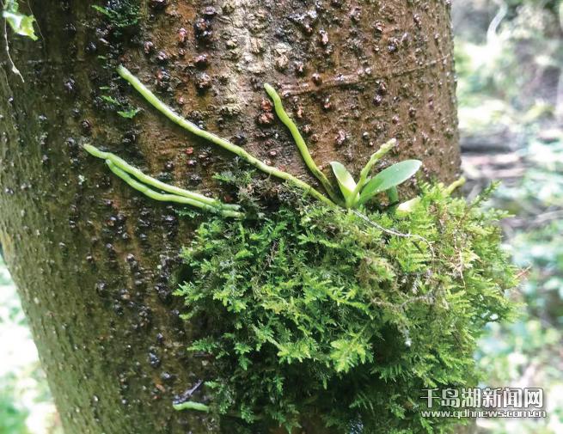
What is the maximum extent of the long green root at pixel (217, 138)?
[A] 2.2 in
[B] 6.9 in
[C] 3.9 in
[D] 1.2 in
[C] 3.9 in
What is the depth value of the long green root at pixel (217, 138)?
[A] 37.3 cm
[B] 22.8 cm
[B] 22.8 cm
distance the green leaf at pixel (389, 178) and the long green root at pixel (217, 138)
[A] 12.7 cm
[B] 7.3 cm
[B] 7.3 cm
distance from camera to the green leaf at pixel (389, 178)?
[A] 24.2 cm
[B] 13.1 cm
[A] 24.2 cm
